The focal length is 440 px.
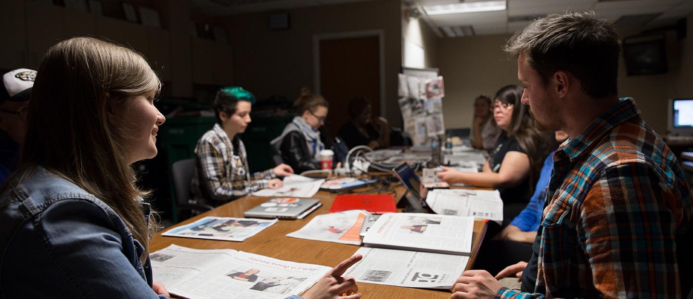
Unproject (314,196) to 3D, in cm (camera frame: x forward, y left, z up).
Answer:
(221, 16, -24)

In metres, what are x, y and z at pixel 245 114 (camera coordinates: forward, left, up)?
(2.71, 0.62, 0.21)

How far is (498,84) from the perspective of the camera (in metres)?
9.39

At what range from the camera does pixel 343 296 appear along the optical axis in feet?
3.14

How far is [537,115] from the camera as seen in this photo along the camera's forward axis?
1084mm

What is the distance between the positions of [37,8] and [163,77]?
1.47m

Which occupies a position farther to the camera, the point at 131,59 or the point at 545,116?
the point at 545,116

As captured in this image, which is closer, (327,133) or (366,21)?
(327,133)

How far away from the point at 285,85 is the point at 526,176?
4445 millimetres

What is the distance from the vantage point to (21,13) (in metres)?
3.64

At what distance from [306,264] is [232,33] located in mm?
5882

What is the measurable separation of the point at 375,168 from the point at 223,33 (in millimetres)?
4392

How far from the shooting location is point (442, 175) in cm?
243

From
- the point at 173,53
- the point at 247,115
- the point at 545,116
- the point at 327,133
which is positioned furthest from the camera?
the point at 173,53

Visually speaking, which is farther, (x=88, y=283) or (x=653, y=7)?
(x=653, y=7)

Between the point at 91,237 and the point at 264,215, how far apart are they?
1129 millimetres

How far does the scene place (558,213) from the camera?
0.93 meters

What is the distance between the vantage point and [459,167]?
10.3ft

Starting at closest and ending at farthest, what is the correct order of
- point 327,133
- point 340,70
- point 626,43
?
point 327,133 < point 340,70 < point 626,43

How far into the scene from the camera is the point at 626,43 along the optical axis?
8.02 m

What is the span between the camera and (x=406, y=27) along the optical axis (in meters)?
6.10

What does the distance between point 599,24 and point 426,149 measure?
3116 millimetres

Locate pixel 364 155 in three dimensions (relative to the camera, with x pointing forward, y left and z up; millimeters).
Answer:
(3562, -146, -45)
